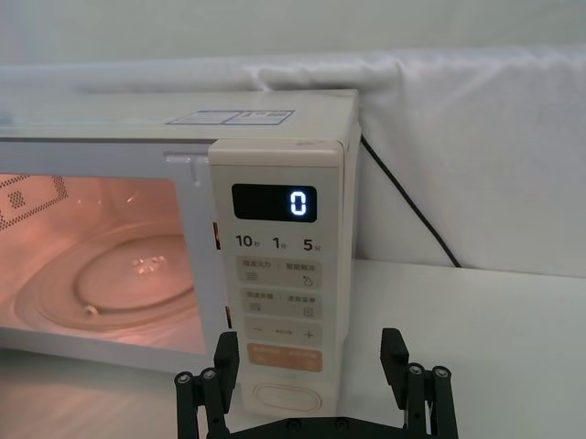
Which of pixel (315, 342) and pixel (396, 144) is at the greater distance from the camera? Pixel (396, 144) is the more distant one.
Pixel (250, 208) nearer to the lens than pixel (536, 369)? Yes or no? yes
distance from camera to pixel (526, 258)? It's about 50.3 centimetres away.
